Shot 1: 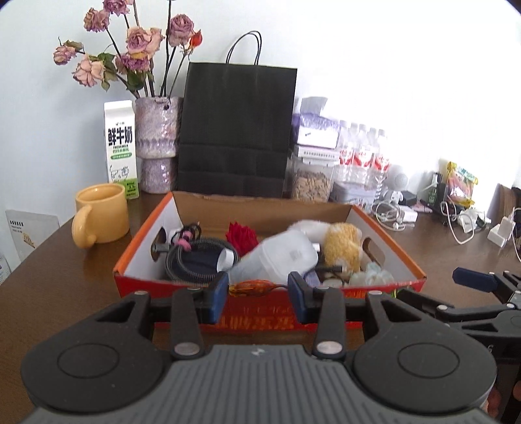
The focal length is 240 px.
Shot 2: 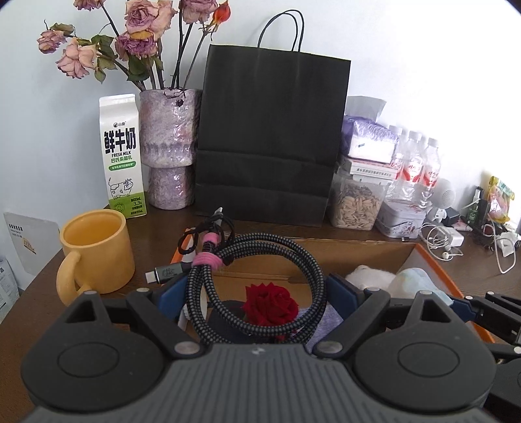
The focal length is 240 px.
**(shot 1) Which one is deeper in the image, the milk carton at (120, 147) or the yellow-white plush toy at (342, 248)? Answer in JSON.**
{"value": "milk carton"}

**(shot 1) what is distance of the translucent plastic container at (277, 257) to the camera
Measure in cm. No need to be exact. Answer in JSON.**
{"value_cm": 19}

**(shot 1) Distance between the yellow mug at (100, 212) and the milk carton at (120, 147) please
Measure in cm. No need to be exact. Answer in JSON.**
{"value_cm": 21}

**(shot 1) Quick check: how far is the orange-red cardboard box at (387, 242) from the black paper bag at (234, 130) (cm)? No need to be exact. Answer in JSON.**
{"value_cm": 39}

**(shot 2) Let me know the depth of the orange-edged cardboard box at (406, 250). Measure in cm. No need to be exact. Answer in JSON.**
{"value_cm": 31}

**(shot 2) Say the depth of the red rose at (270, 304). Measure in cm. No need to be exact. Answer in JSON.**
{"value_cm": 21}

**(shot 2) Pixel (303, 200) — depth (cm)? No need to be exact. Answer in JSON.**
{"value_cm": 45}

